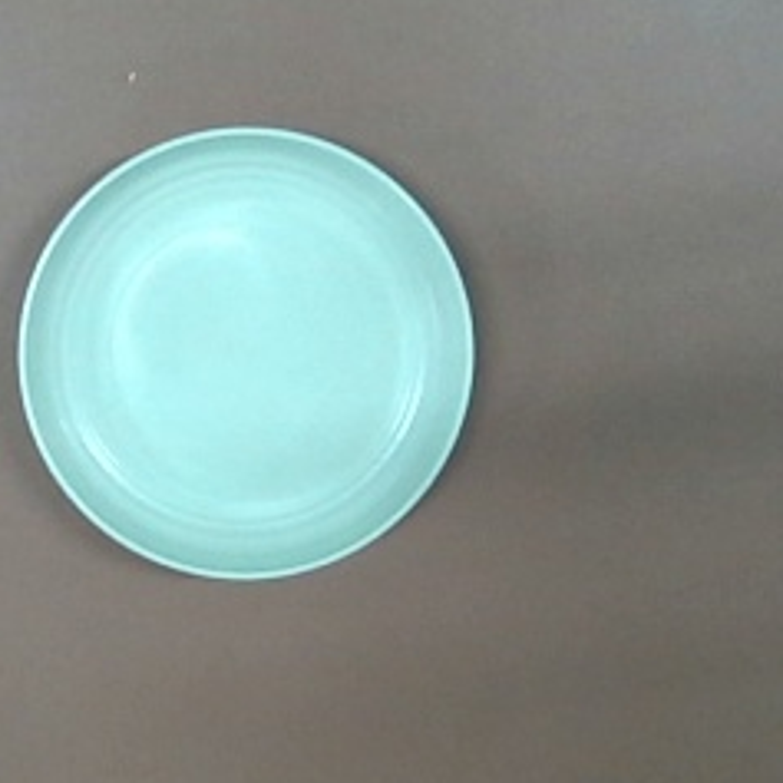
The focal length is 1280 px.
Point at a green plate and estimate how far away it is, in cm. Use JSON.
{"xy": [249, 312], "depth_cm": 54.8}
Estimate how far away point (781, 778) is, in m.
0.578
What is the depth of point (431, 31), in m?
0.527
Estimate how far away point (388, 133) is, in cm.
53.6
